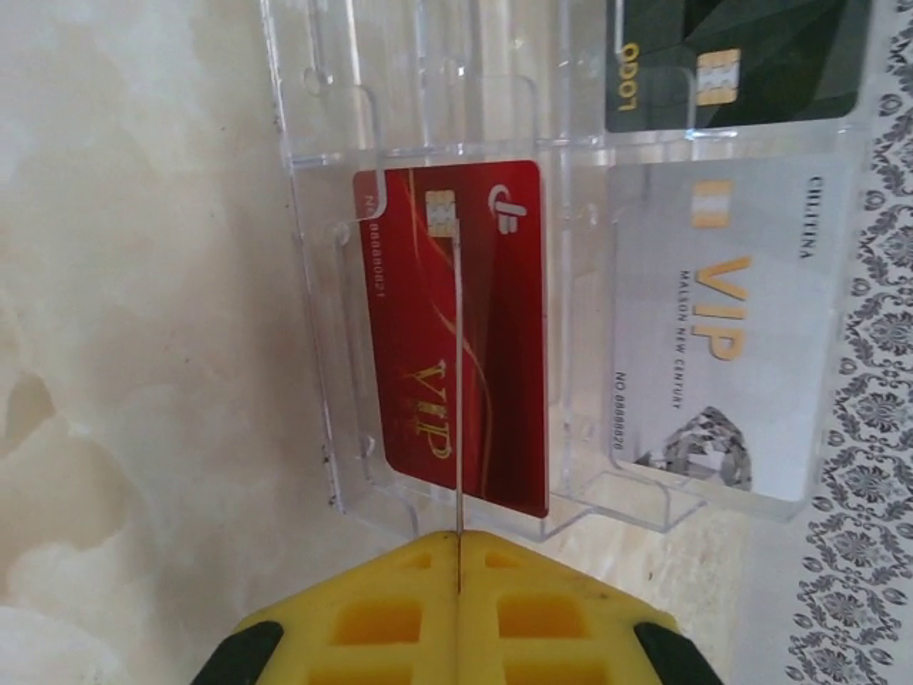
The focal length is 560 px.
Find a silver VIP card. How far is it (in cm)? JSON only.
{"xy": [731, 249], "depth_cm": 13.5}
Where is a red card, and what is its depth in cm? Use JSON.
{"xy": [492, 199], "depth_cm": 12.3}
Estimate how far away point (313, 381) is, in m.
0.151
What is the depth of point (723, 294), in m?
0.139
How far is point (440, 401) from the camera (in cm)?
14.9
